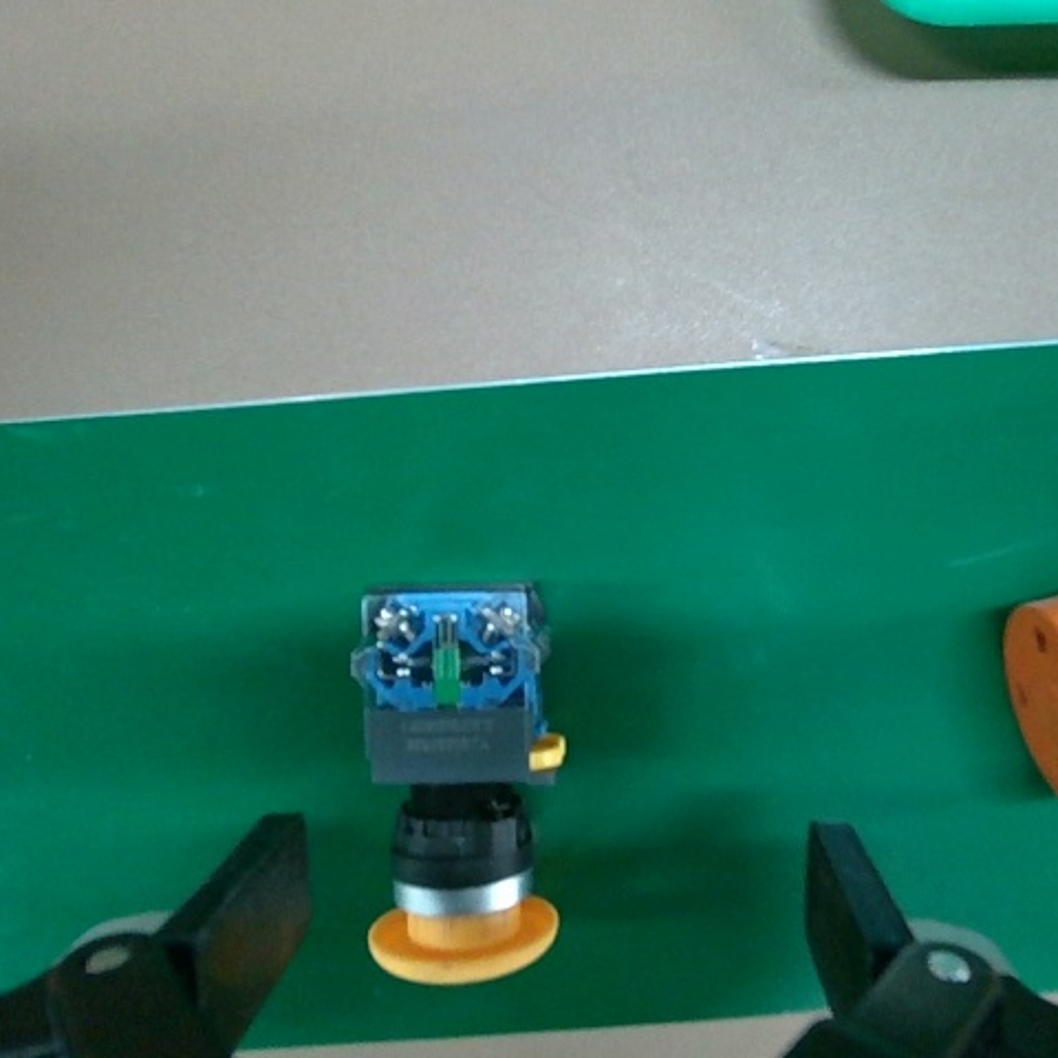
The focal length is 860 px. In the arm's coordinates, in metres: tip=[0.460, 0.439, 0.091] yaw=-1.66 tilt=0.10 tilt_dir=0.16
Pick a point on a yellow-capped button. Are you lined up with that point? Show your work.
Yellow-capped button: pixel (450, 748)
Spot straight below the gripper: (574, 795)
Error right in the image ≈ -0.023 m
Error up in the image ≈ 0.018 m
Image right, in the arm's axes = (cos(yaw), sin(yaw)) = (cos(-1.66), sin(-1.66)) = (-0.089, -0.996)
Image up, in the arm's axes = (-sin(yaw), cos(yaw)) = (0.996, -0.089)
Move = error right × image right + error up × image up = -0.023 × (-0.089, -0.996) + 0.018 × (0.996, -0.089) = (0.020, 0.021) m
Target = tip + move = (0.460, 0.439) + (0.020, 0.021) = (0.480, 0.460) m
Distance to move = √(0.020² + 0.021²) = 0.029 m
Lined up (within 0.02 m)? 0.029 ≥ 0.02, so no
